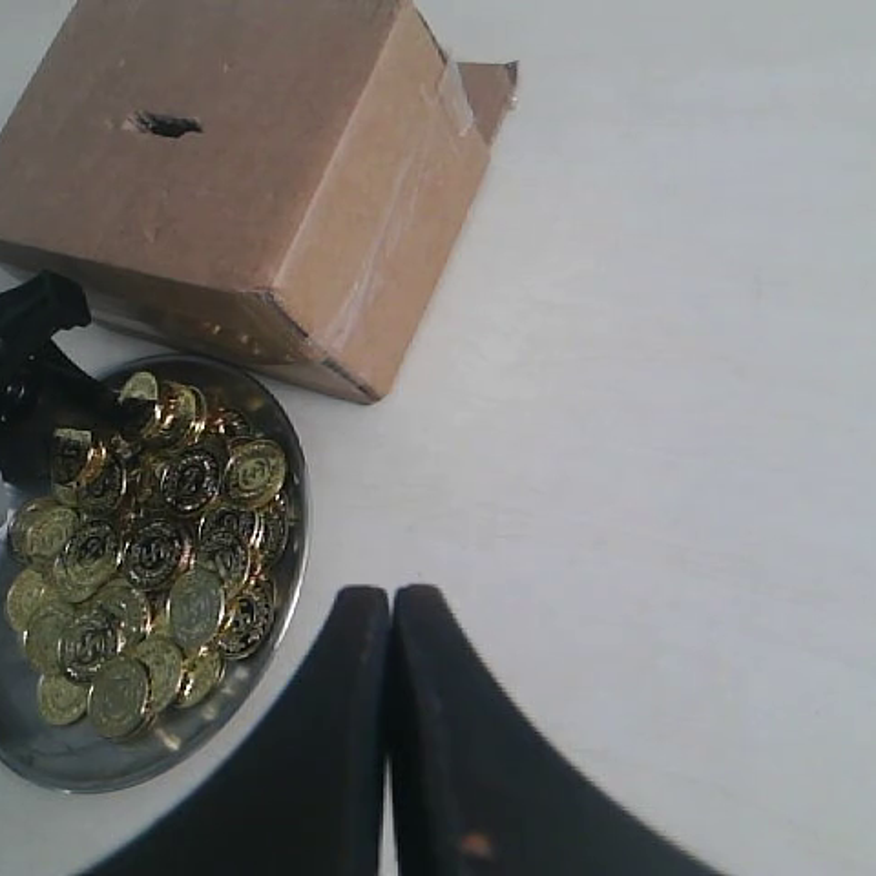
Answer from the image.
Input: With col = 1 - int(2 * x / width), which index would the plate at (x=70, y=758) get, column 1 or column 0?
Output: Column 1.
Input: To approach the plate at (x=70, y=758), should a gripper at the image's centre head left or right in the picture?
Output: Left.
